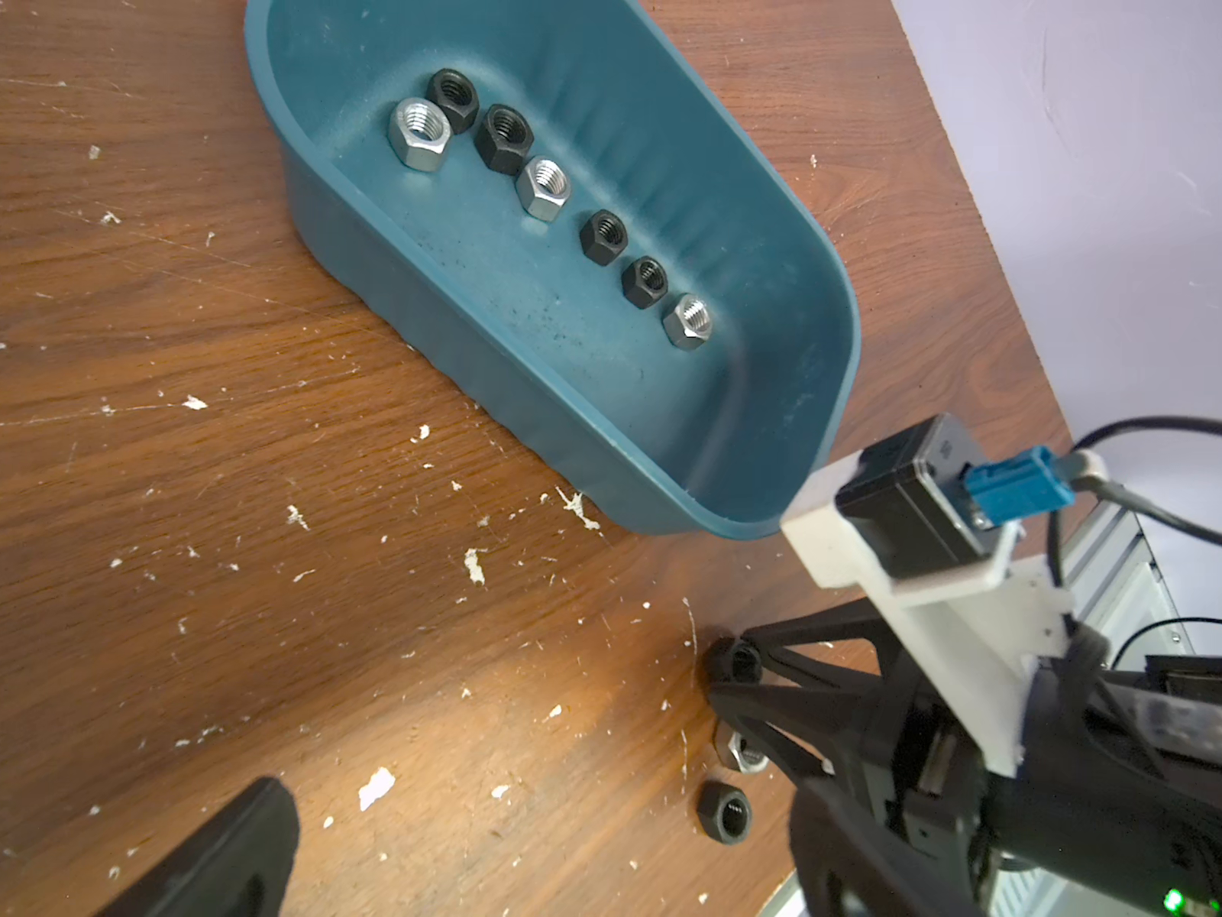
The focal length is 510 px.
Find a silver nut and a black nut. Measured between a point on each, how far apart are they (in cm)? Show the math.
Silver nut: at (419, 128), depth ≈ 23.3 cm
Black nut: at (505, 135), depth ≈ 25.3 cm
Offset across the image ≈ 3.9 cm
Depth offset = 25.3 - 23.3 = 2.0 cm
Straight-line distance = √(offset across the image² + depth offset²) = √(3.9² + 2.0²) = 4.4 cm
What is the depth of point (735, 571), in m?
0.272
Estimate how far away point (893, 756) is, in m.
0.161
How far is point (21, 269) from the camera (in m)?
0.167
